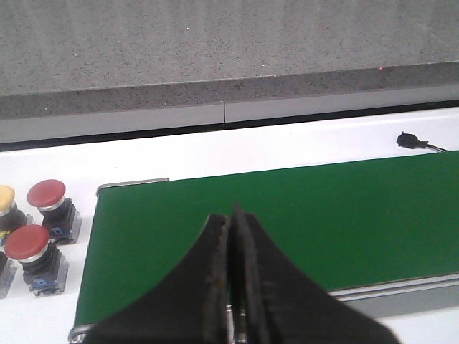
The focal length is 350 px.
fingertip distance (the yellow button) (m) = 0.35
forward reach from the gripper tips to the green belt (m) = 0.22
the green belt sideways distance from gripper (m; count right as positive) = 0.11
